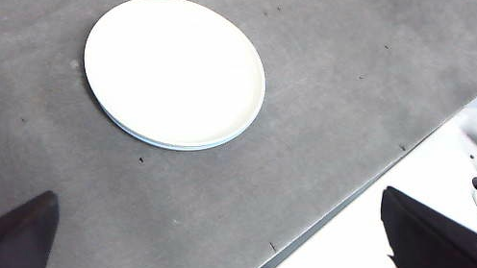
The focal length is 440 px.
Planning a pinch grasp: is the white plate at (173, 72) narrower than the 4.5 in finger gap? nope
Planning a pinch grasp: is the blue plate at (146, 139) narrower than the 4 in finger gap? nope
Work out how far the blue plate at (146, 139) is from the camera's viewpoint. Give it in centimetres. 45 cm
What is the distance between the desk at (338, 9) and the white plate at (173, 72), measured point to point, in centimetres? 29 cm
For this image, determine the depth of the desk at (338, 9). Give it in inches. 25 in
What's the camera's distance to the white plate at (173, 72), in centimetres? 51 cm
